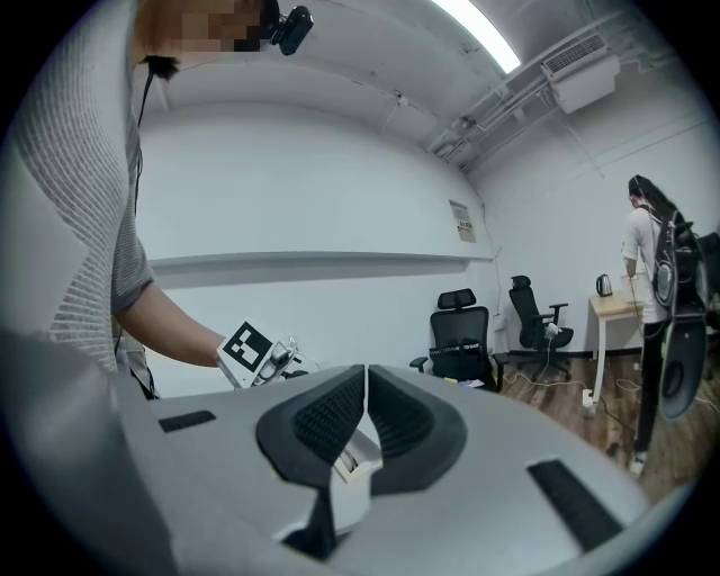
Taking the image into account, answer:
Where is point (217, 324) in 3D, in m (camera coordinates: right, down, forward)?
(-0.889, 0.250, 0.812)

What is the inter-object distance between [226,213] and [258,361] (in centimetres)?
108.3

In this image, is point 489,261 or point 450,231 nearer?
point 450,231

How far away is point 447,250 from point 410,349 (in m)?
1.044

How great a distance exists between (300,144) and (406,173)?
1.093 meters

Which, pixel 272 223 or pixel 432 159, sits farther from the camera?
pixel 432 159

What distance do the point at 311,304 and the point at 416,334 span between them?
0.934 meters

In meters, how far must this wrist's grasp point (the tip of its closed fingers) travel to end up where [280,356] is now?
0.162

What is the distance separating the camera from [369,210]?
1285 millimetres

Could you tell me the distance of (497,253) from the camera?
7.055ft

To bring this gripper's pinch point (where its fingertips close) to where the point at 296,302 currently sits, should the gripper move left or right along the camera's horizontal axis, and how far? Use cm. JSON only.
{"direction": "left", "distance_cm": 44.8}

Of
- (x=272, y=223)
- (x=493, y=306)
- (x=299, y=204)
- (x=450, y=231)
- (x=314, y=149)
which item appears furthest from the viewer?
(x=493, y=306)

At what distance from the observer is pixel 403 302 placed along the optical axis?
1.424m

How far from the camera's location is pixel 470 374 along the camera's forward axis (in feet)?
3.338

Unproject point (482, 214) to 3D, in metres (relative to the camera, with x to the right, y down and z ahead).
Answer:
(1.857, -1.098, 2.294)

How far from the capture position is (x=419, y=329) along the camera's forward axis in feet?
4.756

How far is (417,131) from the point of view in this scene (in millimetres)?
1718

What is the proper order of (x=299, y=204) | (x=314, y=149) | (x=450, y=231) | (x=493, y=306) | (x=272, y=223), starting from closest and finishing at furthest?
(x=272, y=223) < (x=299, y=204) < (x=314, y=149) < (x=450, y=231) < (x=493, y=306)

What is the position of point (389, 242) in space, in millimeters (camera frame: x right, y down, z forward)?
(189, -319, 1306)

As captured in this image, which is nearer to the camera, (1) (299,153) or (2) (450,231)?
(1) (299,153)

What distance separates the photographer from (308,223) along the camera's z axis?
1045 millimetres

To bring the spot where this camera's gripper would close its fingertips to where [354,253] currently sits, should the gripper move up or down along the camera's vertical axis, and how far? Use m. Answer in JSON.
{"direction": "up", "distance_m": 0.261}

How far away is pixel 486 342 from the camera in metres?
1.148

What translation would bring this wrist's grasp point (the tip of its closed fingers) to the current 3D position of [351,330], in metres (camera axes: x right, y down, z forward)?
(-0.095, 0.285, 1.077)

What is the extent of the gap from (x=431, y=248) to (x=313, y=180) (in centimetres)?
116.7

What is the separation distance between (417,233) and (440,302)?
0.677 m

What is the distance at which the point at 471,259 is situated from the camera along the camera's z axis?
1.907m
